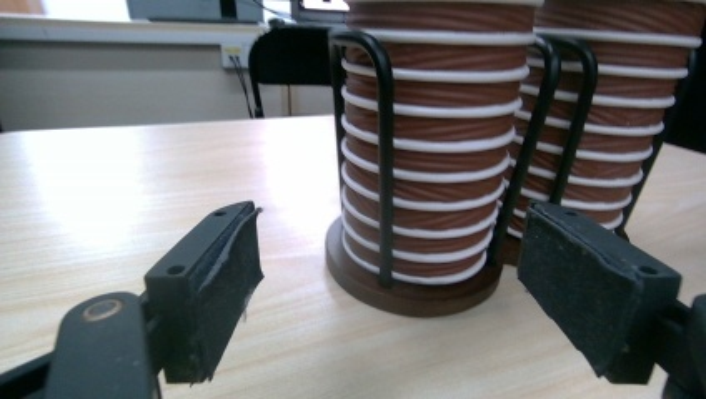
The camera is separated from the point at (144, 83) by 137.8 cm.
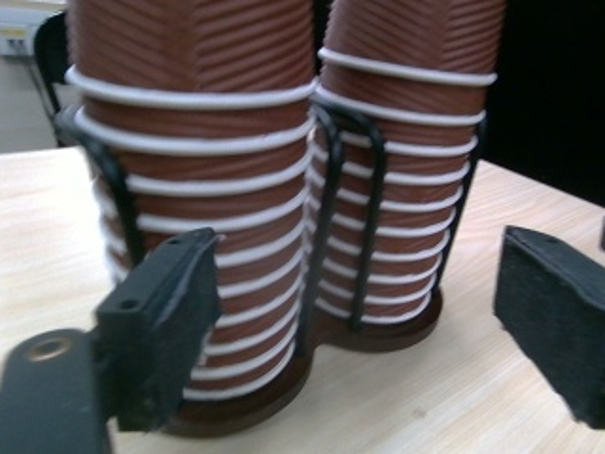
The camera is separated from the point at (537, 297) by 8.3 cm.
